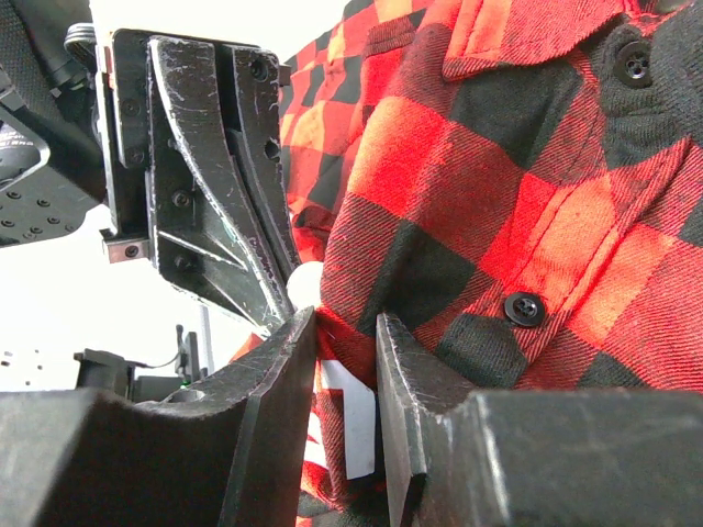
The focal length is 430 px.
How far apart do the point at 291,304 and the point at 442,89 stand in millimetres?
92

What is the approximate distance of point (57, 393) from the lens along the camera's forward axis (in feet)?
0.11

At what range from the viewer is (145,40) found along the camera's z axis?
0.15 metres

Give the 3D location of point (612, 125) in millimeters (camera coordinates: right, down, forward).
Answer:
(75, -40, 128)

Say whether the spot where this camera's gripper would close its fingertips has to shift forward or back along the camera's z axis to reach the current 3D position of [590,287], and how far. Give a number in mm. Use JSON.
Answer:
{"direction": "back", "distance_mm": 24}

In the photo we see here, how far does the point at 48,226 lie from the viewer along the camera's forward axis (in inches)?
10.23

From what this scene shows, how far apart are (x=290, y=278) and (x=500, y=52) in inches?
4.19

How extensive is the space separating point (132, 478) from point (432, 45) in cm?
15.2

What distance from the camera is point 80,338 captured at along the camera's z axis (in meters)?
0.77

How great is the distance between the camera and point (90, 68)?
8.33 inches

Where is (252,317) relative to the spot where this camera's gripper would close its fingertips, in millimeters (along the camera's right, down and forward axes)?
(-38, 4, 22)

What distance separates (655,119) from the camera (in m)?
0.12

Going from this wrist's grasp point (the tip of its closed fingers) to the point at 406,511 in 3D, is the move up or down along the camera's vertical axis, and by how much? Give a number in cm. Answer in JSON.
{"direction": "down", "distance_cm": 2.3}

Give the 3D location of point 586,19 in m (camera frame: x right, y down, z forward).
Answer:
(0.067, -0.072, 0.127)

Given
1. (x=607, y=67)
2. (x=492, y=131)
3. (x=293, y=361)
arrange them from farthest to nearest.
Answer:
(x=492, y=131) > (x=607, y=67) > (x=293, y=361)

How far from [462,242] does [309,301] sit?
56mm

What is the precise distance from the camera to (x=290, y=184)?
0.39 metres

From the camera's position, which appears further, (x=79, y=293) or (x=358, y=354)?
(x=79, y=293)

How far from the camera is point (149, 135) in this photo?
0.554 feet

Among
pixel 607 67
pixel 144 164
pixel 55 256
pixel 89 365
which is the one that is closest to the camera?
pixel 607 67

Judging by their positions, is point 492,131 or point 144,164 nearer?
point 492,131

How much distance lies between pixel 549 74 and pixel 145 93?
0.476 ft

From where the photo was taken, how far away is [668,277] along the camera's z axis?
0.11m

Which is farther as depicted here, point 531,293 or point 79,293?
point 79,293

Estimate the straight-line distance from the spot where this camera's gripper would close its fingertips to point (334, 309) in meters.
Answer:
0.01

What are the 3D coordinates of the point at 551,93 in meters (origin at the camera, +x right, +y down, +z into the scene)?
(0.063, -0.055, 0.142)

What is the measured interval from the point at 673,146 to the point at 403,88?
8.0cm
